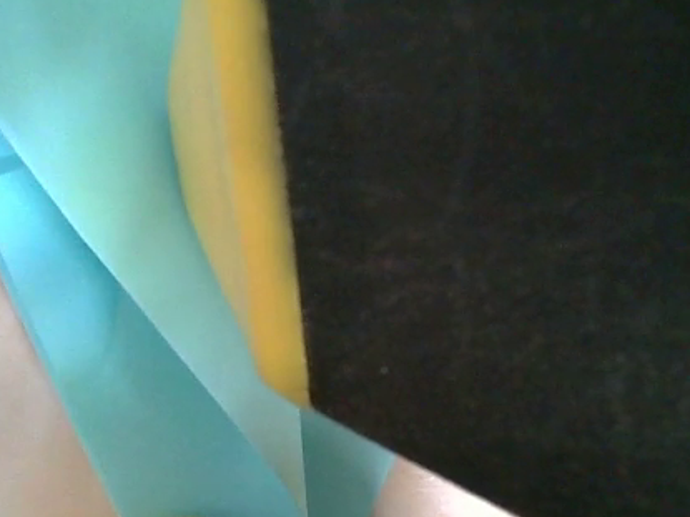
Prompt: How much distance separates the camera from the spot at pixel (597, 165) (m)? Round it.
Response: 0.04 metres

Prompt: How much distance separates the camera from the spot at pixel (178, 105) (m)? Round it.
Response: 0.07 metres

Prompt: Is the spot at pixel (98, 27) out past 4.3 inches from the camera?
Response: No

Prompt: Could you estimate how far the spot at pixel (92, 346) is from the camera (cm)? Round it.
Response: 9 centimetres

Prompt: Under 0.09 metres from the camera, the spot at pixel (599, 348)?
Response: Yes

